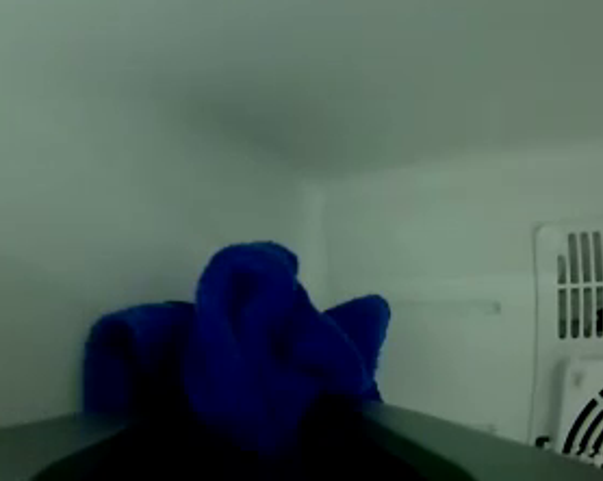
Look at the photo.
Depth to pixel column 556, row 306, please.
13.1 cm
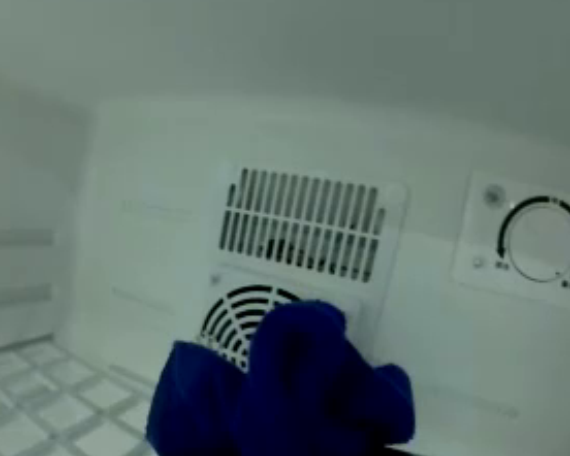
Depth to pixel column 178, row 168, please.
18.8 cm
